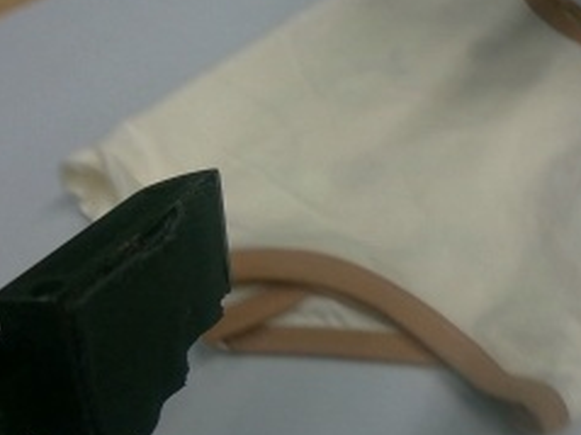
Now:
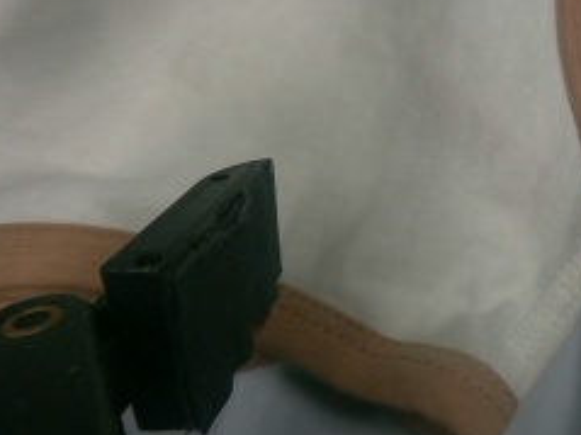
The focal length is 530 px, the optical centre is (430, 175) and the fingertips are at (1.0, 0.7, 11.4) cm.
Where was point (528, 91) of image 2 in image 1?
out of view
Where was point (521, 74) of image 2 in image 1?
out of view
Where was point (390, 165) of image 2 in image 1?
[524, 284]
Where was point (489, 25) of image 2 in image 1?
out of view
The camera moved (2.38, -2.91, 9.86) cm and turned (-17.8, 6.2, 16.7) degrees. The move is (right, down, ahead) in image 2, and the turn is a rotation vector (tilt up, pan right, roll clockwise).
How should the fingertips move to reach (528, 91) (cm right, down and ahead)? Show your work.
In image 1: out of view, so can't triangulate
Depth ≈ 12.3 cm
Right of the camera = (x - centre x) × depth / focal length = (528 - 430) × 12.3 / 530 = 2.3 cm
Down from the camera = (y - centre y) × depth / focal length = (91 - 175) × 12.3 / 530 = -1.9 cm
From the fingertips = (right, down, depth) - fingertips = (2.3, -1.9, 12.3) - (1.0, 0.7, 11.4) = (1.3, -2.6, 0.9) cm
Between the fingers? no
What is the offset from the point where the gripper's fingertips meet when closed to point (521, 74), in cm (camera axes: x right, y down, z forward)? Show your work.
In image 1: out of view, so can't triangulate
Depth ≈ 12.5 cm
Right of the camera = (x - centre x) × depth / focal length = (521 - 430) × 12.5 / 530 = 2.1 cm
Down from the camera = (y - centre y) × depth / focal length = (74 - 175) × 12.5 / 530 = -2.4 cm
From the fingertips = (right, down, depth) - fingertips = (2.1, -2.4, 12.5) - (1.0, 0.7, 11.4) = (1.1, -3.1, 1.1) cm
Between the fingers? no
